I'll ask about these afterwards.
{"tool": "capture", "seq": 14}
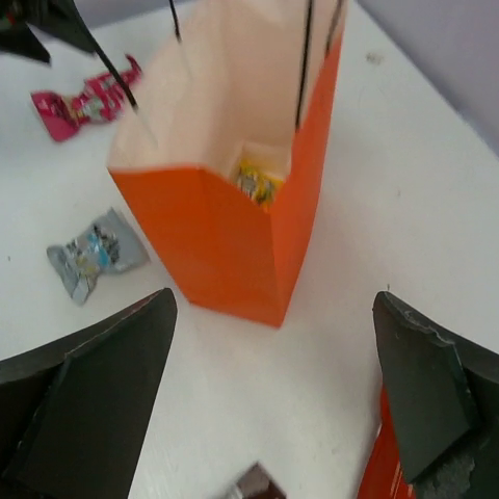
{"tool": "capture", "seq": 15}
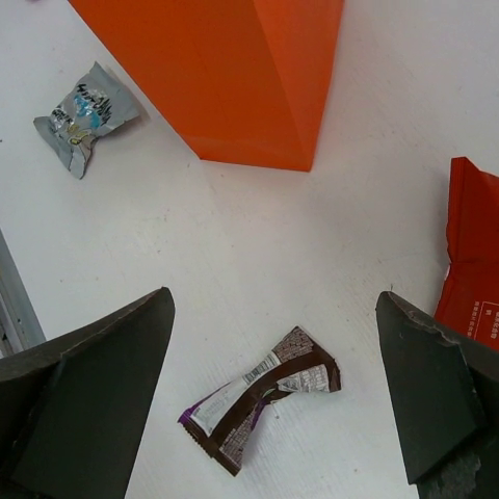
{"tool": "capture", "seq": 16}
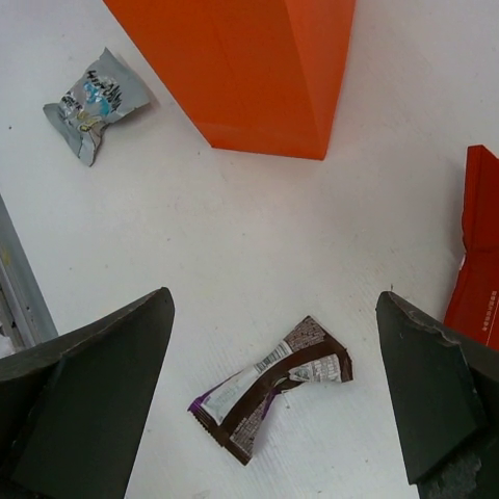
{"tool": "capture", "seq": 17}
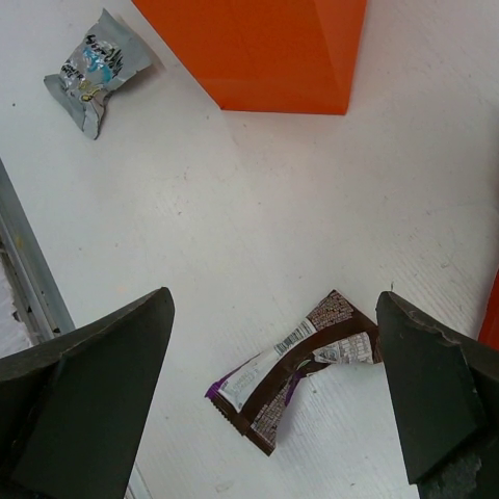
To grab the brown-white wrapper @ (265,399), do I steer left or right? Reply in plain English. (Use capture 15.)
Should be left.
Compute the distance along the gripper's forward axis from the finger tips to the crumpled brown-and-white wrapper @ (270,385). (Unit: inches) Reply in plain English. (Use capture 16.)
Estimated 1.3 inches.
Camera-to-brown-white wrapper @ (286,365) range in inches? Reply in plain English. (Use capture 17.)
Roughly 10.6 inches.
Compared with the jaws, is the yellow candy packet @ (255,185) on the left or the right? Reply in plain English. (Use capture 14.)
From what I can see, left.
